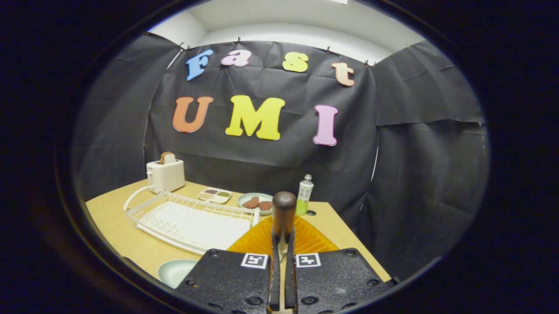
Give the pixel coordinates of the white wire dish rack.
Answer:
[188, 220]

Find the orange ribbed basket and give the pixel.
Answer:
(258, 240)

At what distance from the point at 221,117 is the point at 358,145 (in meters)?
0.963

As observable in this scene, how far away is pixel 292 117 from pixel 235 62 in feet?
2.237

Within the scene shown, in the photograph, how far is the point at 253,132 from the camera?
85.2cm

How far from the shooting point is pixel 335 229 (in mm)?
477

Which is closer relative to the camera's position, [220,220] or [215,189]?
[220,220]

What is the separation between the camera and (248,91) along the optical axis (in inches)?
31.78

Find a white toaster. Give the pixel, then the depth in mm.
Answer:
[166,175], 487 mm

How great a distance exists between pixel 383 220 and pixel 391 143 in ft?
1.927

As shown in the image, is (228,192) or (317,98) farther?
(317,98)

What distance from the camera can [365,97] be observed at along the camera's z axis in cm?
86.6

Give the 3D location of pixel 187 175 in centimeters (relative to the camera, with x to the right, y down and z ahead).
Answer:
(-67.6, 11.9, 81.4)

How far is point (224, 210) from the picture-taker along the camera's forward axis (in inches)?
19.93

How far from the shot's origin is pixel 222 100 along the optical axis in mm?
791

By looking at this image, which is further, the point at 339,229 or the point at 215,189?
the point at 215,189

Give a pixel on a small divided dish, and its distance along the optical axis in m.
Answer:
[214,195], 0.634 m

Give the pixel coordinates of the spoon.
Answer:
[284, 213]

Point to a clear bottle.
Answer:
(304, 194)

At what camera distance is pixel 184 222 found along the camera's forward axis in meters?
0.344

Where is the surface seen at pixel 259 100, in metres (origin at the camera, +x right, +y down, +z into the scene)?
(-0.158, -0.451, 0.825)

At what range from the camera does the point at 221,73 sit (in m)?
0.752

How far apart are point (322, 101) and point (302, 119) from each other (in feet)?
0.693
